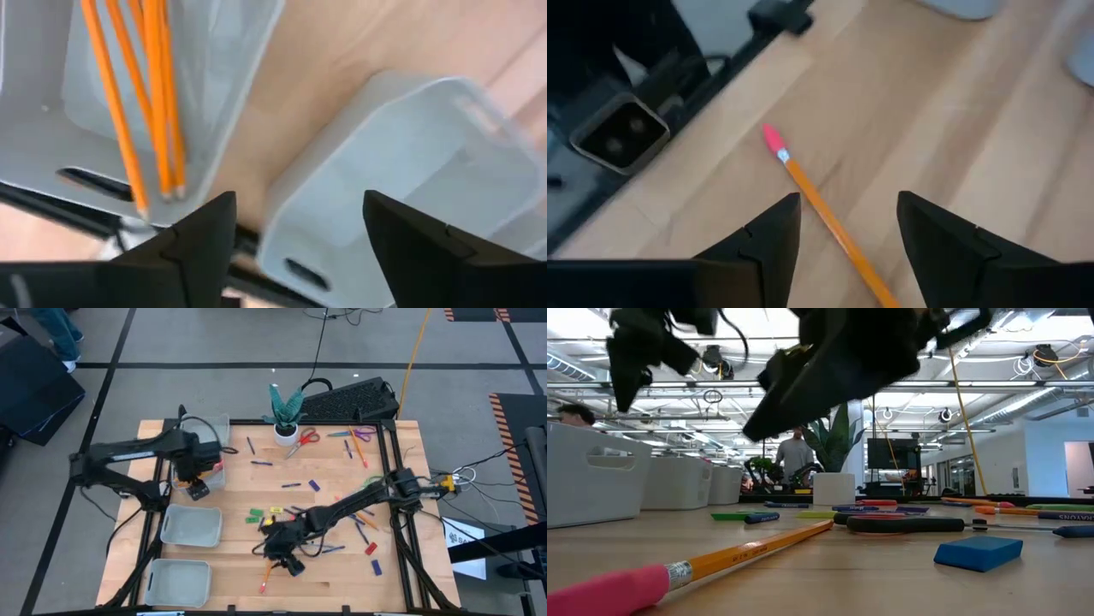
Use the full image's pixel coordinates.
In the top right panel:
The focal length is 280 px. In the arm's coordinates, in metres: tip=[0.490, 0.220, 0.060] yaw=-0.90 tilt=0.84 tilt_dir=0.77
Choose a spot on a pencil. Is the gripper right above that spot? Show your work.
Pencil: pixel (825, 210)
Going straight down, the gripper lands at: (850, 233)
Gap right in the image: about -0.015 m
Gap up in the image: about 0.013 m
Image right, in the arm's axes = (cos(yaw), sin(yaw)) = (cos(-0.90), sin(-0.90)) = (0.622, -0.783)
Image up, in the arm's axes = (-sin(yaw), cos(yaw)) = (0.783, 0.622)
Move = gap right * image right + gap up * image up = -0.015 * (0.622, -0.783) + 0.013 * (0.783, 0.622) = (0.001, 0.020) m
New position = tip + move = (0.490, 0.220) + (0.001, 0.020) = (0.491, 0.240) m
Distance to move = sqrt(0.001^2 + 0.020^2) = 0.02002 m
Lined up (within 0.02 m)? 0.02002 >= 0.02, so no
